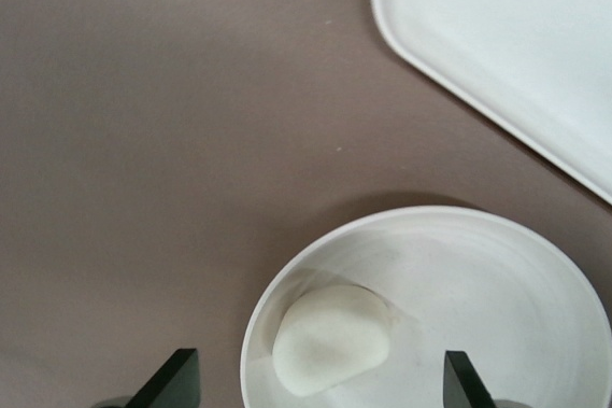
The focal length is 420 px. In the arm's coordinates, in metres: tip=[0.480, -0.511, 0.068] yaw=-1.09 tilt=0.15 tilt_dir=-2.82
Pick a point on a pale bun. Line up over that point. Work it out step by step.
Pale bun: at (330, 337)
Where the gripper would land: (329, 320)
Error right in the picture ≈ 0.000 m
Error up in the picture ≈ -0.008 m
Picture right, in the arm's axes = (cos(yaw), sin(yaw)) = (cos(-1.09), sin(-1.09)) = (0.462, -0.887)
Picture up, in the arm's axes = (-sin(yaw), cos(yaw)) = (0.887, 0.462)
Move = error right × picture right + error up × picture up = 0.000 × (0.462, -0.887) + (-0.008) × (0.887, 0.462) = (-0.007, -0.004) m
Goal = tip + move = (0.480, -0.511) + (-0.007, -0.004) = (0.473, -0.515) m
Distance to move = √((-0.007)² + (-0.004)²) = 0.008 m
Lined up before the move (within 0.02 m)? 0.008 < 0.02, so yes
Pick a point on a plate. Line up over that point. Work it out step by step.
Plate: at (516, 322)
Where the gripper would land: (329, 320)
Error right in the picture ≈ 0.102 m
Error up in the picture ≈ -0.014 m
Picture right, in the arm's axes = (cos(yaw), sin(yaw)) = (cos(-1.09), sin(-1.09)) = (0.462, -0.887)
Picture up, in the arm's axes = (-sin(yaw), cos(yaw)) = (0.887, 0.462)
Move = error right × picture right + error up × picture up = 0.102 × (0.462, -0.887) + (-0.014) × (0.887, 0.462) = (0.035, -0.097) m
Goal = tip + move = (0.480, -0.511) + (0.035, -0.097) = (0.515, -0.608) m
Distance to move = √(0.035² + (-0.097)²) = 0.103 m
Lined up before the move (within 0.02 m)? 0.103 ≥ 0.02, so no
